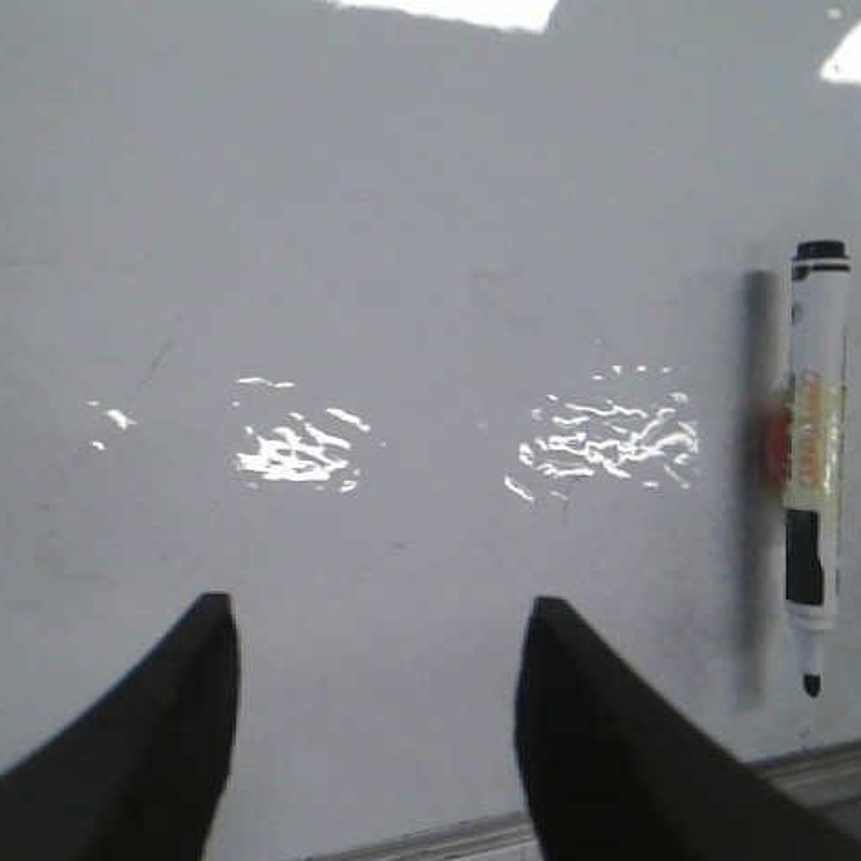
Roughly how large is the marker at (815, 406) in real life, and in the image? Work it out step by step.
True size: about 13.9 cm
Edges: (805, 689), (821, 242)
Size in pixels = sqrt((821 - 805)^2 + (689 - 242)^2) = 447 px
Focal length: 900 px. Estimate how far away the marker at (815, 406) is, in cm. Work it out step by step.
Distance from the camera = focal length * true size / size in pixels = 900 * 13.9 / 447 = 28.0 cm
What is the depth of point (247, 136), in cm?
22.4
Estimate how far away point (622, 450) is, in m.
0.273
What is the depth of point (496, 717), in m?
0.260
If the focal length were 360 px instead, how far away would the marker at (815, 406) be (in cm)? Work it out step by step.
Distance from the camera = focal length * true size / size in pixels = 360 * 13.9 / 447 = 11.2 cm
